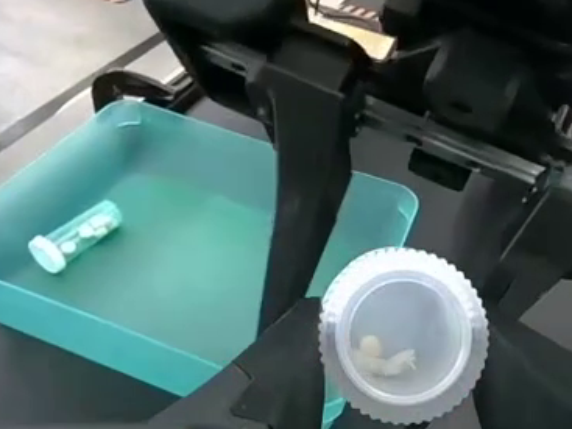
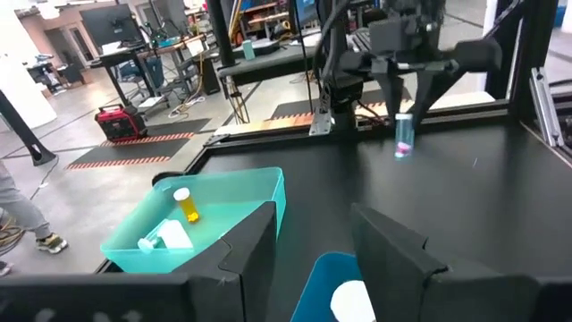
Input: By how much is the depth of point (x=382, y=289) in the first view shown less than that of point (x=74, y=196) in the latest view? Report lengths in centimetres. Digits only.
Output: 250.4
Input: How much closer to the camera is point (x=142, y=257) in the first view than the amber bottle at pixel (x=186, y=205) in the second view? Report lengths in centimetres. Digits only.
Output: 12.5
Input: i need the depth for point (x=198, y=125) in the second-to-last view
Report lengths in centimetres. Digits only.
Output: 40.6
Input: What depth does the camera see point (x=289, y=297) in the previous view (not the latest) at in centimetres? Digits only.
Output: 14.0
